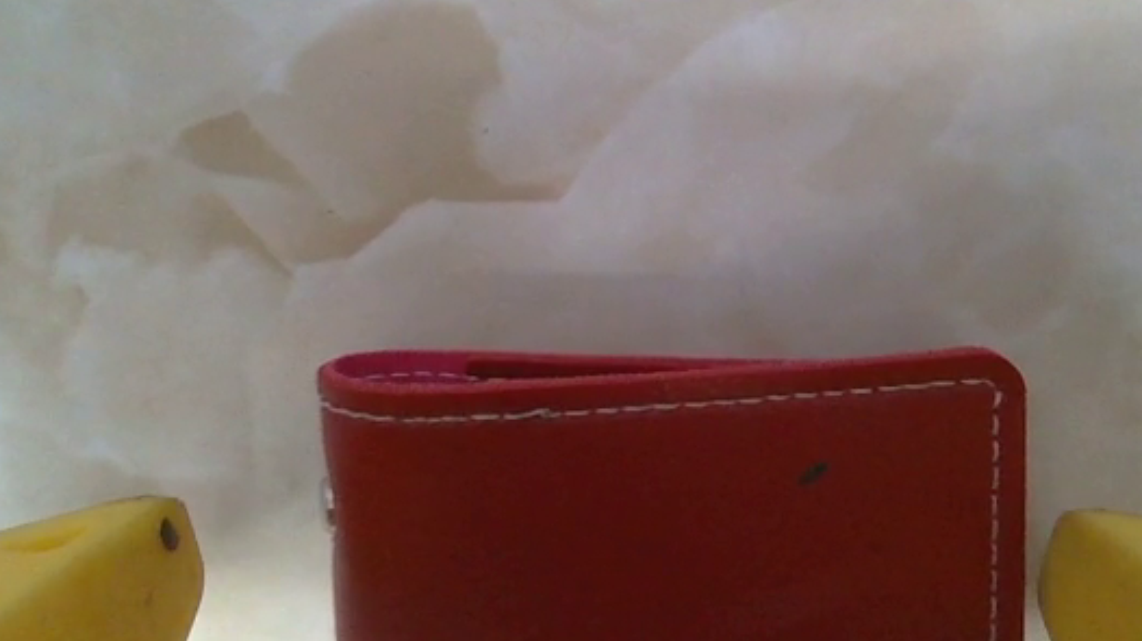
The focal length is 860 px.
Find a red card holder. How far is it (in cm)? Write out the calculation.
Location: (595, 552)
Edge pixels: (335, 549), (1023, 549)
Apparent size = 1023 − 335 = 688 px
Actual size ≈ 7.3 cm
Distance = focal length × actual size / apparent size = 860 × 7.3 / 688 = 9.1 cm
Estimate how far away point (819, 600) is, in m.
0.09
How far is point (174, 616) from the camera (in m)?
0.09
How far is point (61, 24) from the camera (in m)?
0.10
